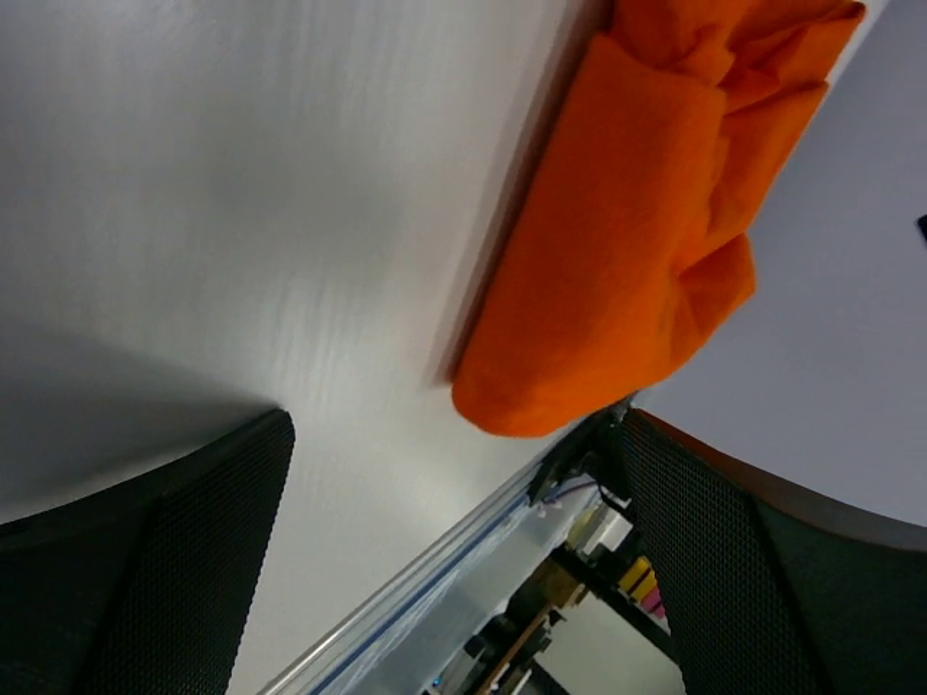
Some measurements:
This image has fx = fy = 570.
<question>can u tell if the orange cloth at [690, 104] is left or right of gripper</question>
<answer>right</answer>
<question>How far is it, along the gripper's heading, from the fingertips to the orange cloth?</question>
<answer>0.063 metres</answer>
